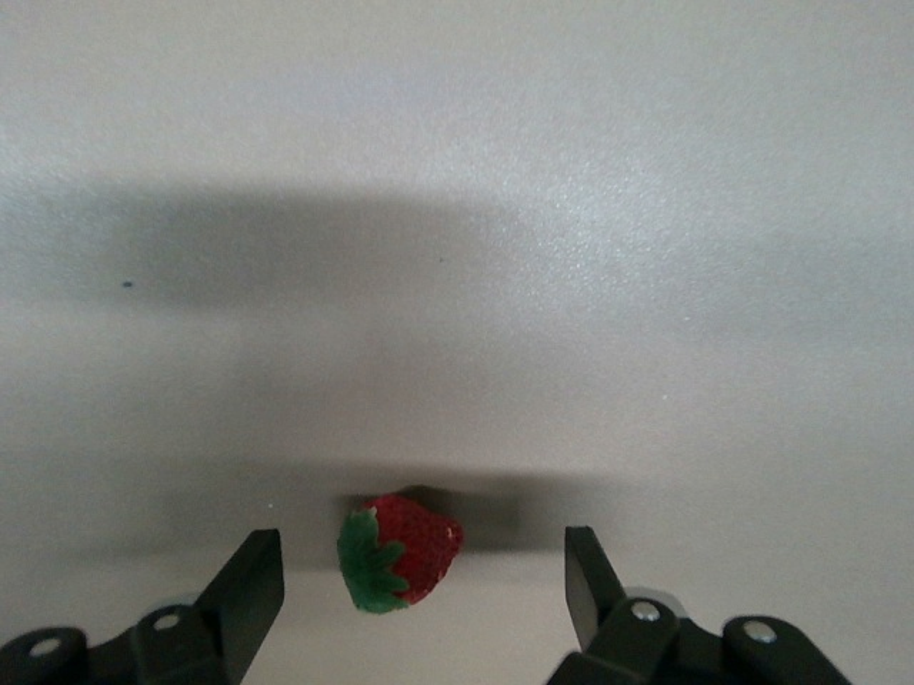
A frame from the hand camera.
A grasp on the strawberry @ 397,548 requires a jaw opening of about 1.3in.
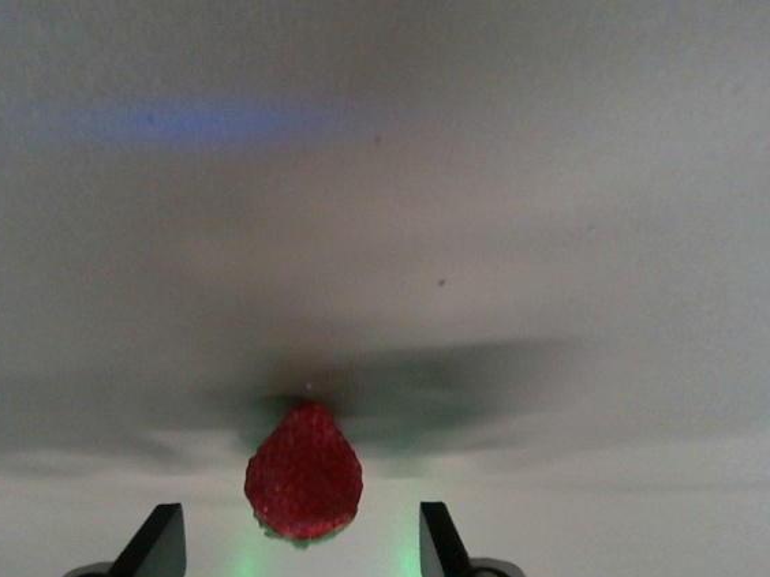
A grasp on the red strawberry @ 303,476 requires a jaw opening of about 1.2in.
